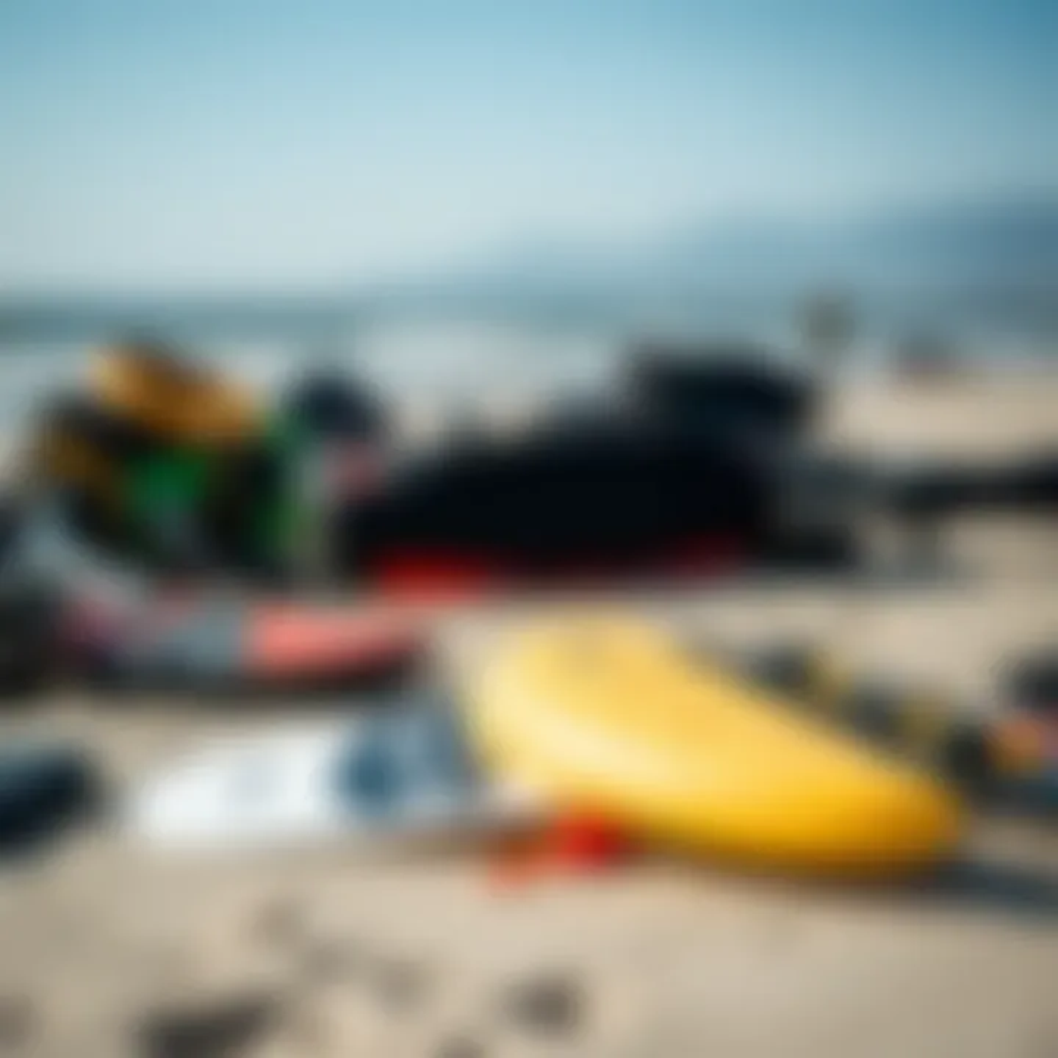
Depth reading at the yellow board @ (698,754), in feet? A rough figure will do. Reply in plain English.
Approximately 12 feet.
